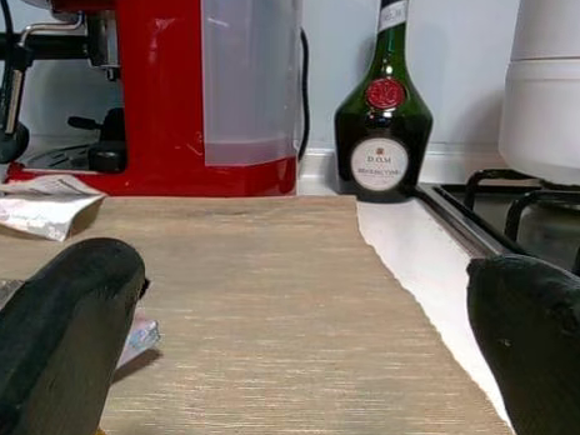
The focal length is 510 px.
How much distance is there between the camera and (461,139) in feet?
1.96

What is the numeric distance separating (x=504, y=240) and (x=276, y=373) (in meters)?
0.23

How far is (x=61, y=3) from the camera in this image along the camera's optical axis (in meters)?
0.40

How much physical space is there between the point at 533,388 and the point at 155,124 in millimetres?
366

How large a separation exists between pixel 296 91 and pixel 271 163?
0.249 feet

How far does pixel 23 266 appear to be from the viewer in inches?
12.03

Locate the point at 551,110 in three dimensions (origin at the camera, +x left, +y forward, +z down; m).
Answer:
(-0.200, 0.396, -0.082)

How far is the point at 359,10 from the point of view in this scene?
0.56m

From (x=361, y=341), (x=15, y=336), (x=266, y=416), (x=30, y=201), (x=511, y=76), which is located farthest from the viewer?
(x=511, y=76)

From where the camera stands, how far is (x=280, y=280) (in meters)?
0.29

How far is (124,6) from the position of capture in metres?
0.38

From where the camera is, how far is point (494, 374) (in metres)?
0.10

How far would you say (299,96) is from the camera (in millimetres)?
471

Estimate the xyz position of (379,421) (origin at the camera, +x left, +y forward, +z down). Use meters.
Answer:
(-0.030, 0.173, 0.070)

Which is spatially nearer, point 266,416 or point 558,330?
point 558,330

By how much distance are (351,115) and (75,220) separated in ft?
0.91

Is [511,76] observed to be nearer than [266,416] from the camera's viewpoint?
No

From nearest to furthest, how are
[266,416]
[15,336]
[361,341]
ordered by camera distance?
[15,336]
[266,416]
[361,341]

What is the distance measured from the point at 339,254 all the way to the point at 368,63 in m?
0.31

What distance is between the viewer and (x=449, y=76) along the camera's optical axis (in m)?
0.58

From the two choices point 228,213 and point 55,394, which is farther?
point 228,213

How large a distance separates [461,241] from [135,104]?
0.28m

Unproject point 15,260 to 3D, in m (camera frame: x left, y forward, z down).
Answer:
(0.177, 0.315, 0.028)
